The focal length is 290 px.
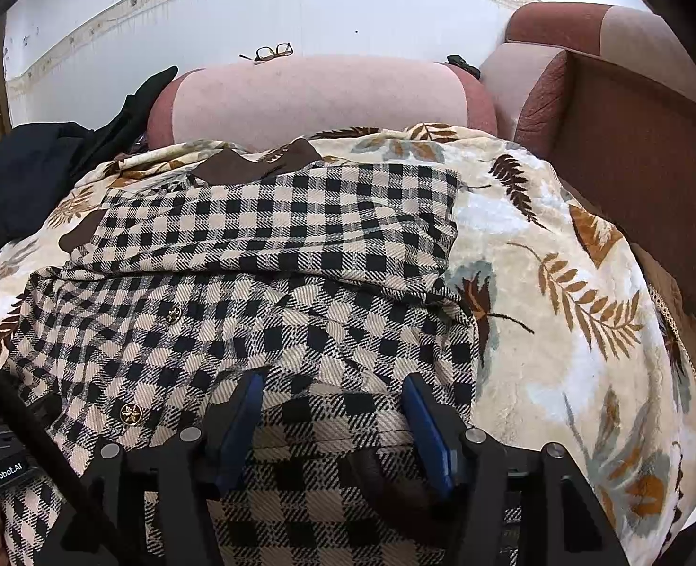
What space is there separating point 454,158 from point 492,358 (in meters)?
0.42

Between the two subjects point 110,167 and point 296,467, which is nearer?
point 296,467

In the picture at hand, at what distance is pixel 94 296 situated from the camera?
0.637 feet

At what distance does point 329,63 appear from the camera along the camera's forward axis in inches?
19.34

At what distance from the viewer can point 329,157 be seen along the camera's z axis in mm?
451

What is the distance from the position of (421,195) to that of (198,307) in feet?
0.69

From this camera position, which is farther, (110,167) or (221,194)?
(110,167)

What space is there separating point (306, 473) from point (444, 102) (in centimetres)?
66.3

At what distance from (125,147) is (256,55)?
0.37 m

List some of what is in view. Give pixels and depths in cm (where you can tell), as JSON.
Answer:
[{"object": "backrest", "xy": [313, 99], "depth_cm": 49.7}, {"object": "leaf-patterned blanket", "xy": [573, 307], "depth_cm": 21.3}, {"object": "armrest", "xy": [621, 141]}, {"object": "brown cuff", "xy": [83, 234]}, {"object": "dark brown strip", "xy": [379, 478], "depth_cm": 9.6}, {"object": "black garment", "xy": [34, 165]}]

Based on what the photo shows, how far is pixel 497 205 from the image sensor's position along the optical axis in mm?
343

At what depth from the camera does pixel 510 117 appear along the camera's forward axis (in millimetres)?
537

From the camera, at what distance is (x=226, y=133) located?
504mm

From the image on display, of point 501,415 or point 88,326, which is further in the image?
point 88,326

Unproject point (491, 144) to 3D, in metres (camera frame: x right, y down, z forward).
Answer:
(0.285, -0.277, 0.481)

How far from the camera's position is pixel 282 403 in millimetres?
117

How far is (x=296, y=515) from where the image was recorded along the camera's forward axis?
3.55 inches

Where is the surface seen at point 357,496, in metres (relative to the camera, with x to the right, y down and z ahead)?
(0.005, 0.084, 0.093)
